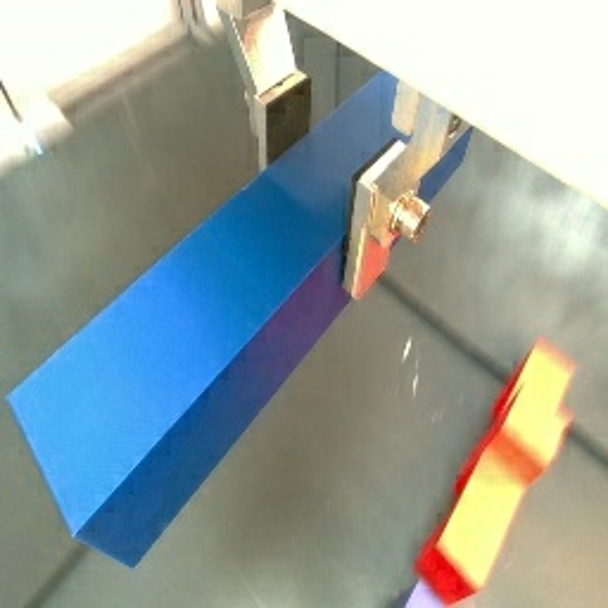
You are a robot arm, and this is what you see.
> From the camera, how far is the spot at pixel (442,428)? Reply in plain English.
Its depth is about 34.1 centimetres.
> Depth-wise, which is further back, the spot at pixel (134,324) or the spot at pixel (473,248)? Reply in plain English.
It would be the spot at pixel (473,248).
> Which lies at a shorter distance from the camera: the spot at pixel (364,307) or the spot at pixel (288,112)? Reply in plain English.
Closer: the spot at pixel (288,112)
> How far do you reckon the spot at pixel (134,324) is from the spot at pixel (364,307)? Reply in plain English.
They're about 31.5 centimetres apart.
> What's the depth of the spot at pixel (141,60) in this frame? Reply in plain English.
71.9 centimetres from the camera.
